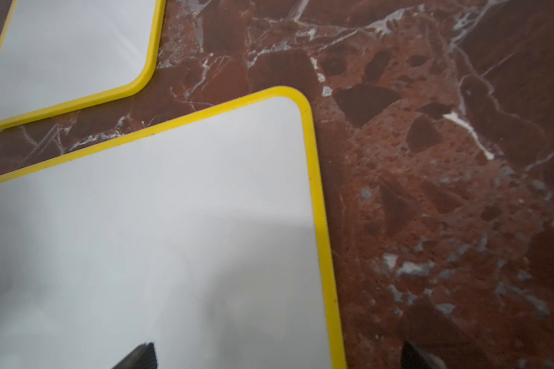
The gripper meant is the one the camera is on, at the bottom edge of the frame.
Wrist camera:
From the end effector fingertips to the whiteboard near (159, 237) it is 0.09 m.
